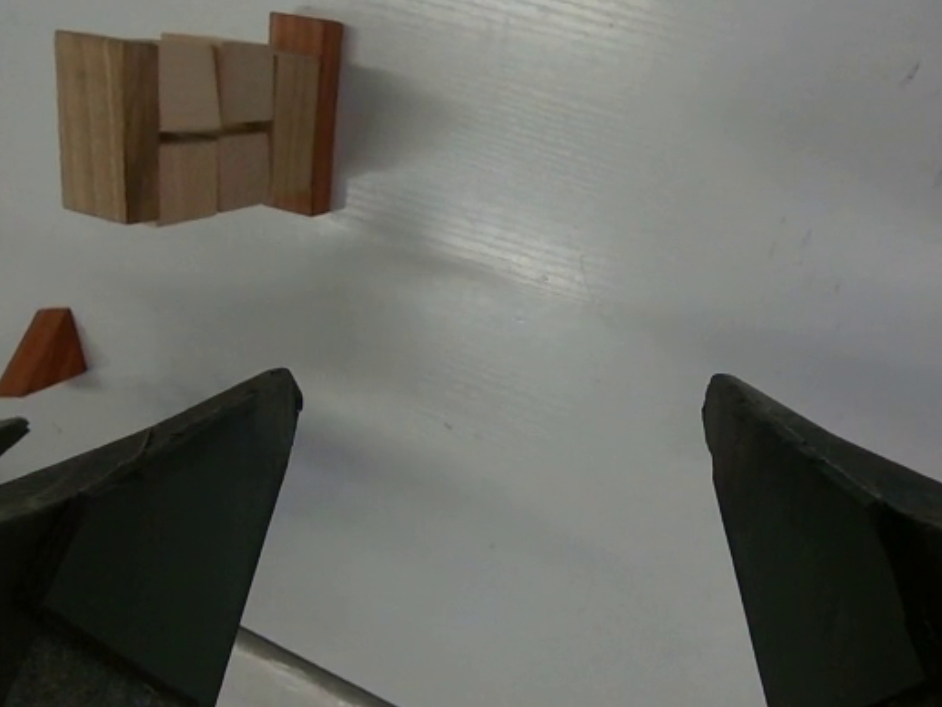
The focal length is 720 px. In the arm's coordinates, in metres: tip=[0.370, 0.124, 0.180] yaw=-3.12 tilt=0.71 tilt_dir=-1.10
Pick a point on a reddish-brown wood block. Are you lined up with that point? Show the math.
Reddish-brown wood block: at (48, 358)
Where the gripper would land if it went straight down: (655, 248)
Error right in the image ≈ -0.356 m
Error up in the image ≈ -0.084 m
Image right, in the arm's axes = (cos(yaw), sin(yaw)) = (cos(-3.12), sin(-3.12)) = (-1.000, -0.022)
Image up, in the arm's axes = (-sin(yaw), cos(yaw)) = (0.022, -1.000)
Move = error right · image right + error up · image up = -0.356 · (-1.000, -0.022) + (-0.084) · (0.022, -1.000) = (0.354, 0.092) m
Goal = tip + move = (0.370, 0.124) + (0.354, 0.092) = (0.724, 0.216) m
Distance to move = √(0.354² + 0.092²) = 0.366 m
Lined up (within 0.02 m)? 0.366 ≥ 0.02, so no
